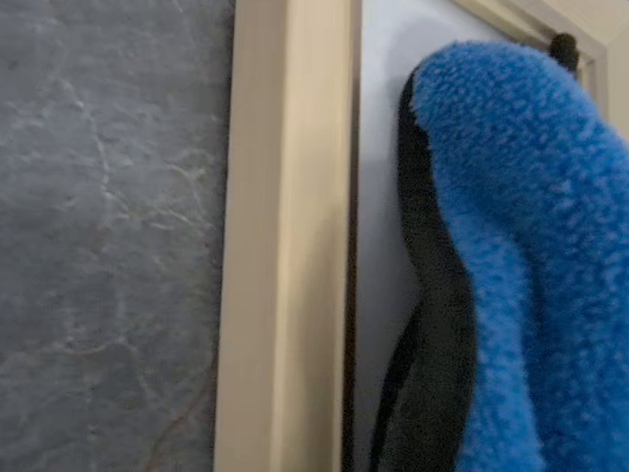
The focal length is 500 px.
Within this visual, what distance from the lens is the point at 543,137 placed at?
0.102 meters

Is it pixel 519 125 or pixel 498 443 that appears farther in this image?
pixel 519 125

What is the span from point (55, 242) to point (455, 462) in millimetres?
73

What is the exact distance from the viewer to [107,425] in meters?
0.081

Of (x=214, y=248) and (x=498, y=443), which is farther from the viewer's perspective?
(x=214, y=248)

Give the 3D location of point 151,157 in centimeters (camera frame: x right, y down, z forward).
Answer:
(-3.1, -1.3, 9.4)

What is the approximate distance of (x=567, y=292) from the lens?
91mm

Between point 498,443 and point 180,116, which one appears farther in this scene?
point 180,116

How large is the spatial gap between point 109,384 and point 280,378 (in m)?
0.030

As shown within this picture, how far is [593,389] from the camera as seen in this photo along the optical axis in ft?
0.272

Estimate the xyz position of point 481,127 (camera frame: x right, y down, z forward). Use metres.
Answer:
(0.032, -0.019, 0.108)

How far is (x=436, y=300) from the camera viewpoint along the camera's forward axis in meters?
0.098

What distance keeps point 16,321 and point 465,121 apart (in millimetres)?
92

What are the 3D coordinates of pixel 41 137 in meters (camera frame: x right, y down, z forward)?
(-0.047, -0.015, 0.083)

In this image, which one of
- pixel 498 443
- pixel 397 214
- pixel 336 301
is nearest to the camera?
pixel 498 443

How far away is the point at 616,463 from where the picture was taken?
0.258ft

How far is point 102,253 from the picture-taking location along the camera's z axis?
86 millimetres

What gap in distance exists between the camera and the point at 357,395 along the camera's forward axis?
10.7 cm

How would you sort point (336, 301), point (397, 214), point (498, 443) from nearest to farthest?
point (498, 443), point (336, 301), point (397, 214)

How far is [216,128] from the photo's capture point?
103mm

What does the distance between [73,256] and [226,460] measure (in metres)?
0.044
